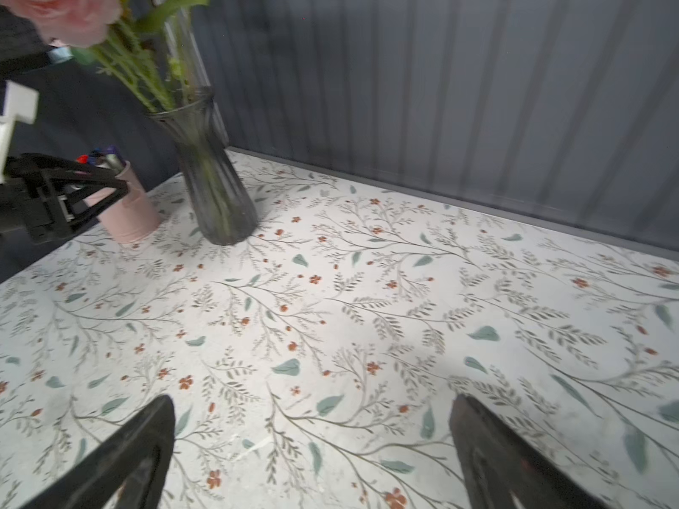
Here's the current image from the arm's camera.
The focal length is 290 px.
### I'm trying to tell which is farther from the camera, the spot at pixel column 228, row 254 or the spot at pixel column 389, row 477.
the spot at pixel column 228, row 254

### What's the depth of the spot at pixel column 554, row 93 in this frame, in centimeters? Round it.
39 centimeters

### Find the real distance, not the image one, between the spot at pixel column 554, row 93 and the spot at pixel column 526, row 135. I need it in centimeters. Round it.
6 centimeters

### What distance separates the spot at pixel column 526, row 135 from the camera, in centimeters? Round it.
44 centimeters

